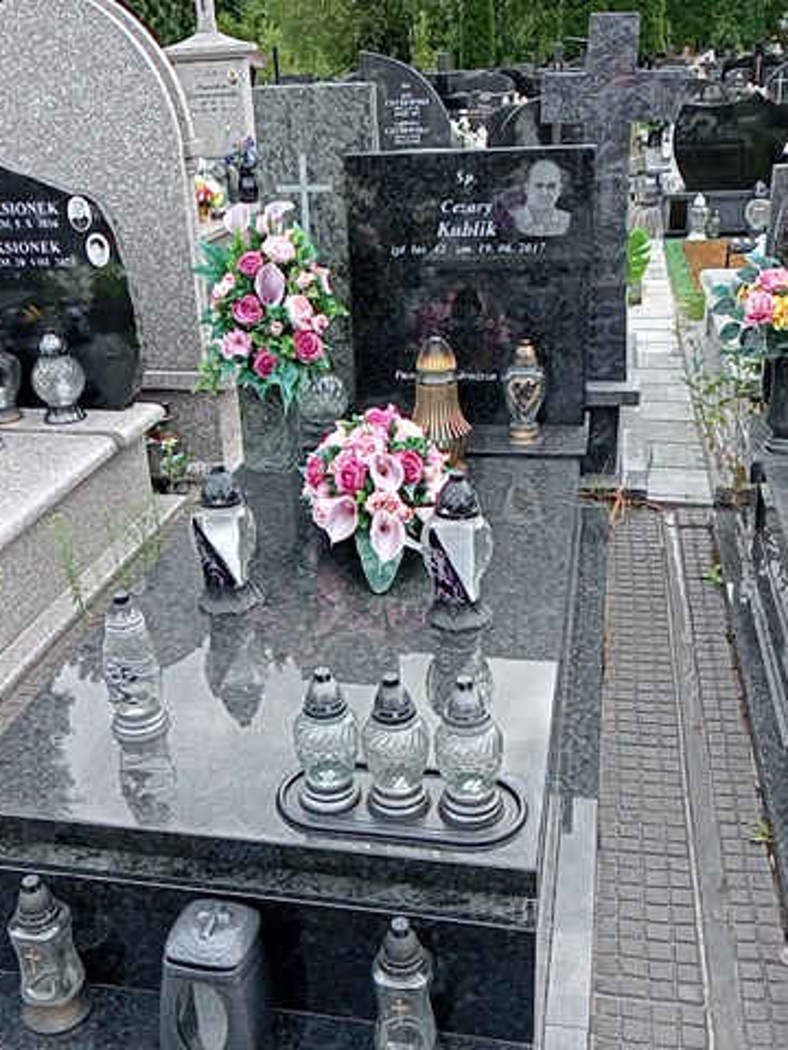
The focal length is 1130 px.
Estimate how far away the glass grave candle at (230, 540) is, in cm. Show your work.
Edges: (214, 465), (234, 614)
Physical size ≈ 29.1 cm
Size in pixels = √((234 − 214)² + (614 − 465)²) = 150 px
Depth = focal length × physical size ÷ size in pixels = 1130 × 29.1 ÷ 150 = 219.2 cm
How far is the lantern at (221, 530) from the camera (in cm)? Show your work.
Edges: (214, 466), (236, 614)
Physical size ≈ 29.0 cm
Size in pixels = √((236 − 214)² + (614 − 466)²) = 150 px
Depth = focal length × physical size ÷ size in pixels = 1130 × 29.0 ÷ 150 = 218.5 cm
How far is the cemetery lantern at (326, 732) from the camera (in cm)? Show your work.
Edges: (322, 666), (330, 815)
Physical size ≈ 23.7 cm
Size in pixels = √((330 − 322)² + (815 − 666)²) = 149 px
Depth = focal length × physical size ÷ size in pixels = 1130 × 23.7 ÷ 149 = 179.7 cm
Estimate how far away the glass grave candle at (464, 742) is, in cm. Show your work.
Edges: (468, 675), (468, 829)
Physical size ≈ 20.8 cm
Size in pixels = 829 − 675 = 154 px
Depth = focal length × physical size ÷ size in pixels = 1130 × 20.8 ÷ 154 = 152.6 cm
